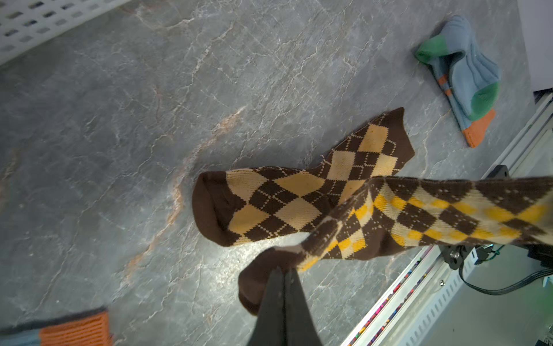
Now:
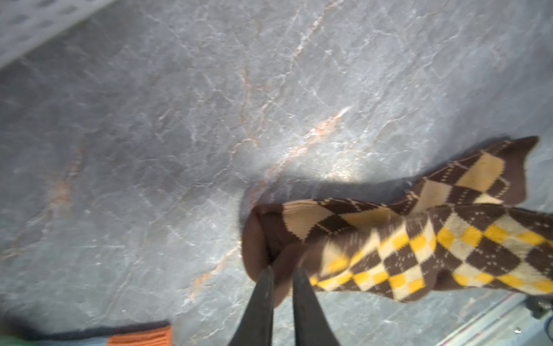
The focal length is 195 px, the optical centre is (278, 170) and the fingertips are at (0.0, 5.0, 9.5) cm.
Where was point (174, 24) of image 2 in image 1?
[95, 56]
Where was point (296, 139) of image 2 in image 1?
[206, 133]
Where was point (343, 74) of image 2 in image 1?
[235, 83]
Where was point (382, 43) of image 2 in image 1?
[260, 61]
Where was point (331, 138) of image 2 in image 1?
[234, 130]
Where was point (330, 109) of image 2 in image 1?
[230, 108]
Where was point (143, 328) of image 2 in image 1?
[78, 317]
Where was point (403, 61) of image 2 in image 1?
[279, 72]
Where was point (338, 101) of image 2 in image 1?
[235, 102]
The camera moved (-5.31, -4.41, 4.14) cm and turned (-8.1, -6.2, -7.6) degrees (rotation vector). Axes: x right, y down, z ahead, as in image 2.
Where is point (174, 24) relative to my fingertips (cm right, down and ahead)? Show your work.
Match in image 1: (95, 56)
Lens distortion: small
Corrected for the turn = (95, 56) rotated by (8.1, 6.2, 7.6) degrees = (133, 5)
Disparity in x = 133 − 174 = -41 px
Pixels from centre = 133 − 278 = -145 px
Depth = (focal length × move right − pixels from centre × move ahead) / disparity = (195 × (-5.31) − (-145) × 4.14) / (-41) = (-1035.45 − (-600.3)) / (-41) = -435.15 / (-41) = 10.6 cm
Right of the camera ≈ -5.7 cm
Down from the camera ≈ -7.5 cm
From the fingertips = (right, down, depth) − fingertips = (-5.7, -7.5, 10.6) − (0.0, 5.0, 9.5) = (-5.7, -12.5, 1.1) cm
Between the fingers? no
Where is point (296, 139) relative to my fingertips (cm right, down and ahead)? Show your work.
Match in image 1: (206, 133)
Lens distortion: small
Corrected for the turn = (206, 133) rotated by (8.1, 6.2, 7.6) degrees = (234, 97)
Disparity in x = 234 − 296 = -62 px
Pixels from centre = 234 − 278 = -44 px
Depth = (focal length × move right − pixels from centre × move ahead) / disparity = (195 × (-5.31) − (-44) × 4.14) / (-62) = (-1035.45 − (-182.16)) / (-62) = -853.29 / (-62) = 13.8 cm
Right of the camera ≈ 1.3 cm
Down from the camera ≈ -2.0 cm
From the fingertips = (right, down, depth) − fingertips = (1.3, -2.0, 13.8) − (0.0, 5.0, 9.5) = (1.3, -7.0, 4.3) cm
Between the fingers? no
